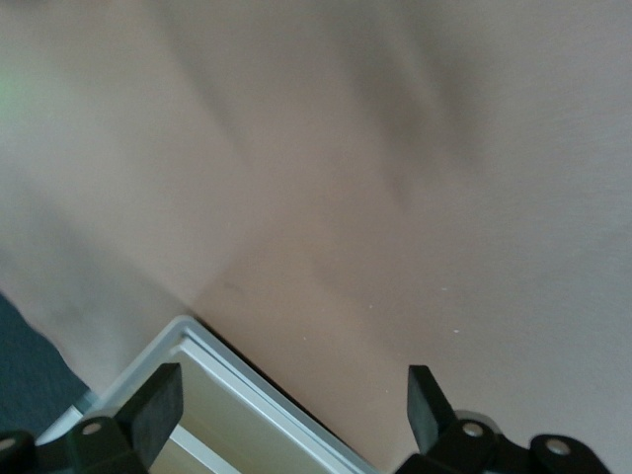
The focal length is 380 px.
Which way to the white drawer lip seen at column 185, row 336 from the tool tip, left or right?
left
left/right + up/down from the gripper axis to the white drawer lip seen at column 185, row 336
4.7in left, 1.9in down
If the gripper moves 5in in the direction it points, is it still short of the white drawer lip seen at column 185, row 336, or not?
yes
